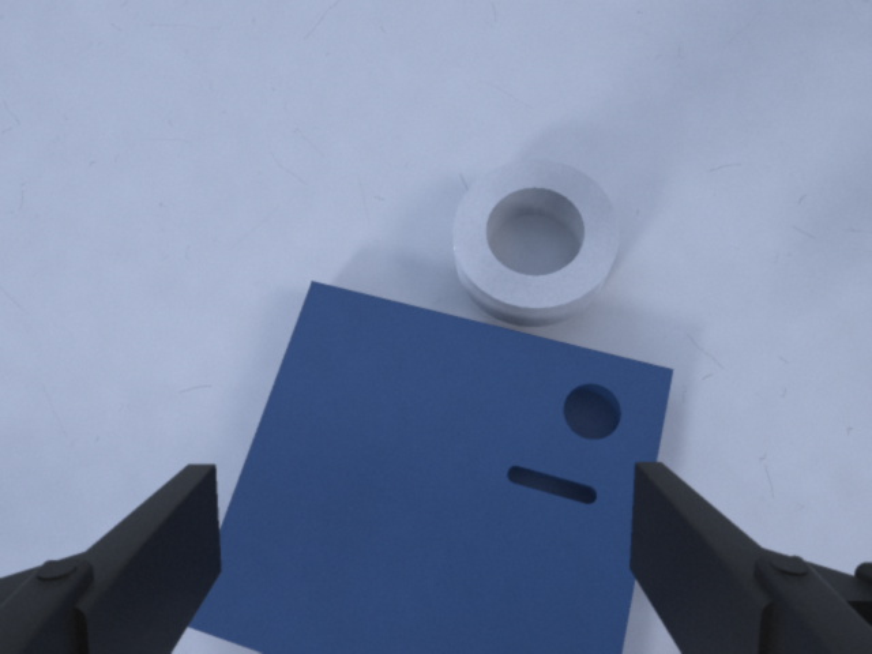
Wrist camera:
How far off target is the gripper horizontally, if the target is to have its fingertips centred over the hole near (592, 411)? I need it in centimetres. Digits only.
5.5

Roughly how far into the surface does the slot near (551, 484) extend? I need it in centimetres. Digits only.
0.9

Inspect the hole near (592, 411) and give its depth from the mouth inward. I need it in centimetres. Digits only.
1.0

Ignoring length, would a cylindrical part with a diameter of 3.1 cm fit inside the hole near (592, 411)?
No

